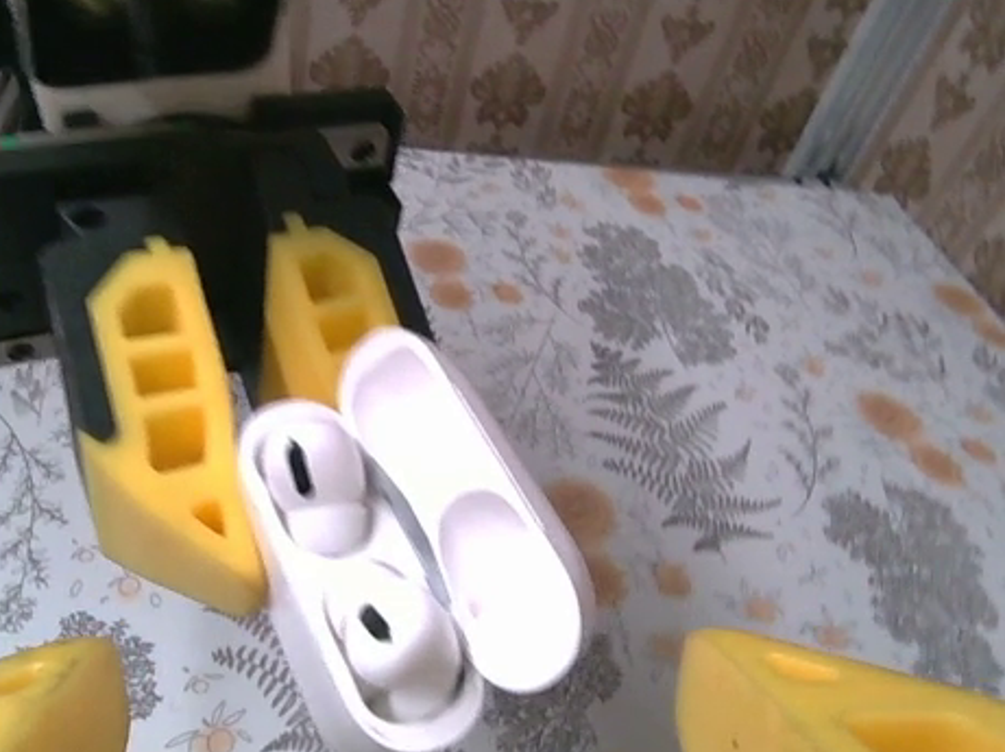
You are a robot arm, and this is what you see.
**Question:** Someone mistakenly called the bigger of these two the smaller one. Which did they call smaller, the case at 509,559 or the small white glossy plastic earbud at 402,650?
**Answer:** the case

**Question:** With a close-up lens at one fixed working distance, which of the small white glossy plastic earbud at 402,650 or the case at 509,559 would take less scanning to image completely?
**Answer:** the small white glossy plastic earbud

